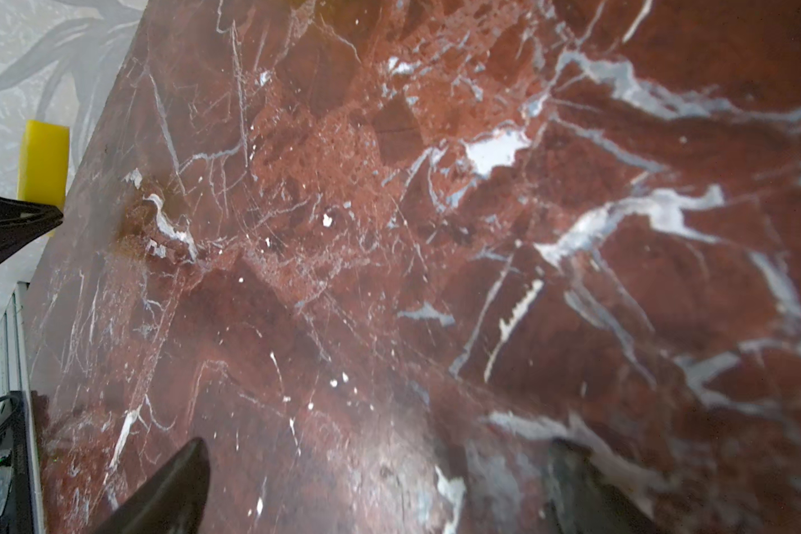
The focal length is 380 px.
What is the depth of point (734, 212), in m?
0.088
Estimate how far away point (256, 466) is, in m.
0.162
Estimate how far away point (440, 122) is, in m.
0.147
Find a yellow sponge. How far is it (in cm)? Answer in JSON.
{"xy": [46, 139], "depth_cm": 34.3}
